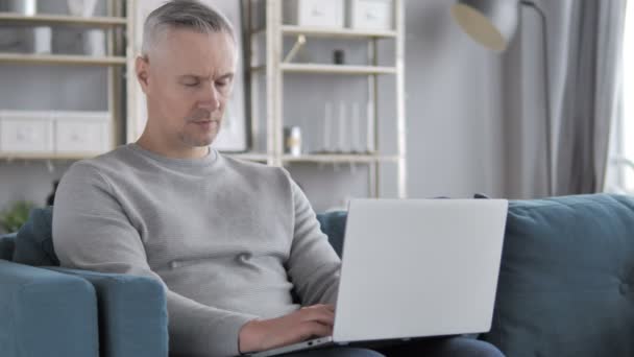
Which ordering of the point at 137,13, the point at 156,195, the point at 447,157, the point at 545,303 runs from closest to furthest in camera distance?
the point at 156,195, the point at 545,303, the point at 137,13, the point at 447,157

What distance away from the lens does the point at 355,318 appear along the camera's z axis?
1493 mm

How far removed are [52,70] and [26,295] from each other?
3362 millimetres

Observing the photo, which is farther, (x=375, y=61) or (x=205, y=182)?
(x=375, y=61)

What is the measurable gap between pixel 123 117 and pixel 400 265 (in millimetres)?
3301

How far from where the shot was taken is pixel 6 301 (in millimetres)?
1482

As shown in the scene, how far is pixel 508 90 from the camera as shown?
5340 mm

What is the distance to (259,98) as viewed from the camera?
16.0 feet

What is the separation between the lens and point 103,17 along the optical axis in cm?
440

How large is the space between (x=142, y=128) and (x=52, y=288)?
310 centimetres

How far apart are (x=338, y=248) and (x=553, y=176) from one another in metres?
2.73

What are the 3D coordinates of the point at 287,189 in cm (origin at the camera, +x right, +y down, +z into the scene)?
(-6, 2, 194)

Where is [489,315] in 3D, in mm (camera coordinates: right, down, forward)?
(304, 241, 1691)

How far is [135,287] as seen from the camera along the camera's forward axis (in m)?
1.42

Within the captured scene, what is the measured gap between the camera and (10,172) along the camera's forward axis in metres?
4.52

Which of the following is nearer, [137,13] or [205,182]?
[205,182]

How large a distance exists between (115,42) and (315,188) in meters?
1.27

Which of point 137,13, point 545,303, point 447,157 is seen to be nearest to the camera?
point 545,303

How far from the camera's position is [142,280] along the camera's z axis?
1425 millimetres

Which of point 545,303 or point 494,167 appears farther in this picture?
point 494,167

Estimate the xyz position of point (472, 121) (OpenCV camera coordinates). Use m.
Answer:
(0.86, -0.32, 5.33)

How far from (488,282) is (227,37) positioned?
2.18ft

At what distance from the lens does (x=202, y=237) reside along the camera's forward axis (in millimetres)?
1745
